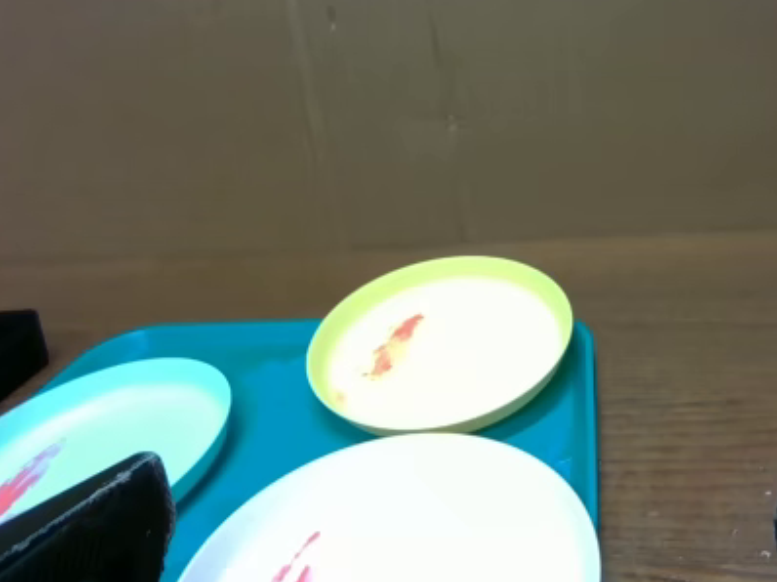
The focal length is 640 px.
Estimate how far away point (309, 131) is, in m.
0.66
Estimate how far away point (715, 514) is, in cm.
30.6
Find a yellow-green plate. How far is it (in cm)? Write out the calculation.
Location: (434, 352)
Edge pixels: (308, 347), (568, 340)
Size in pixels = sqrt((568 - 308)^2 + (347 - 340)^2) = 260 px
Physical size ≈ 18.5 cm
Depth = focal length * physical size / size in pixels = 640 * 18.5 / 260 = 45.5 cm
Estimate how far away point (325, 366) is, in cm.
44.8
